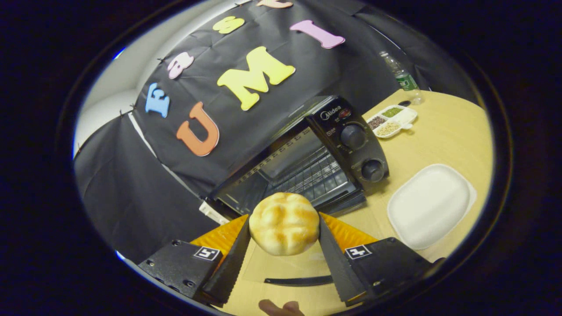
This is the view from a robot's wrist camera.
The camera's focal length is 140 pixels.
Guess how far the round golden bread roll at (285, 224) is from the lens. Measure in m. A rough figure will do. The camera is 0.11m from the round golden bread roll at (285, 224).
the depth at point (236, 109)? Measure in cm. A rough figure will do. 66cm.
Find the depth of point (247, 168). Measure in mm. Close to 221mm.
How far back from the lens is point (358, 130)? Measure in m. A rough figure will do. I'd estimate 0.17m.
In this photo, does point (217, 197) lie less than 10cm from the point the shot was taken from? no
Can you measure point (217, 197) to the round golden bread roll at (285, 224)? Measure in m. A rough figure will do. It comes to 0.22m.
